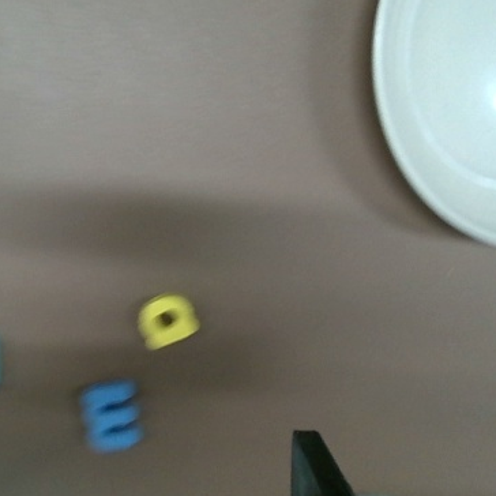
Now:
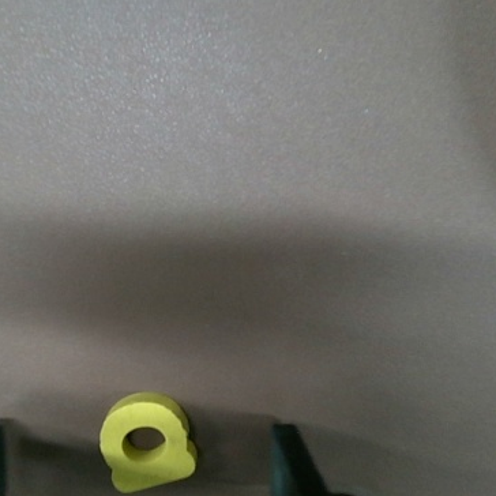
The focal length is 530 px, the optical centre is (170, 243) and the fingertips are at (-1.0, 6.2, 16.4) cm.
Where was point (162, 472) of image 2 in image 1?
[178, 334]
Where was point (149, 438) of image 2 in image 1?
[170, 316]
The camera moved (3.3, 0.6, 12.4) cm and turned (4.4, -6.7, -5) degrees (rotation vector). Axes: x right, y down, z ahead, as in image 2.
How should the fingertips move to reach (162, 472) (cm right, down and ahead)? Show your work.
Same point in image 1: (178, 334)
Lens distortion: small
With the camera's turn undone = (178, 334) rotated by (-4.4, 6.7, 5) degrees = (231, 381)
Disparity in y = 381 − 472 = -91 px
Pixels from centre = 381 − 243 = 138 px
Depth = (focal length × move down − pixels from centre × move ahead) / disparity = (530 × 0.6 − 138 × 12.4) / (-91) = (318 − 1711.2) / (-91) = -1393.2 / (-91) = 15.3 cm
Right of the camera = (x − centre x) × depth / focal length = (162 − 170) × 15.3 / 530 = -0.2 cm
Down from the camera = (y − centre y) × depth / focal length = (472 − 243) × 15.3 / 530 = 6.6 cm
Offset = (right, down, depth) − fingertips = (-0.2, 6.6, 15.3) − (-1.0, 6.2, 16.4) = (0.8, 0.4, -1.1) cm
Between the fingers? yes
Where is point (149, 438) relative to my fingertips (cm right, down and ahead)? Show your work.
Same point in image 1: (170, 316)
Lens distortion: small
With the camera's turn undone = (170, 316) rotated by (-4.4, 6.7, 5) degrees = (224, 361)
Disparity in y = 361 − 438 = -77 px
Pixels from centre = 361 − 243 = 118 px
Depth = (focal length × move down − pixels from centre × move ahead) / disparity = (530 × 0.6 − 118 × 12.4) / (-77) = (318 − 1463.2) / (-77) = -1145.2 / (-77) = 14.9 cm
Right of the camera = (x − centre x) × depth / focal length = (149 − 170) × 14.9 / 530 = -0.6 cm
Down from the camera = (y − centre y) × depth / focal length = (438 − 243) × 14.9 / 530 = 5.5 cm
Offset = (right, down, depth) − fingertips = (-0.6, 5.5, 14.9) − (-1.0, 6.2, 16.4) = (0.4, -0.7, -1.5) cm
Between the fingers? yes
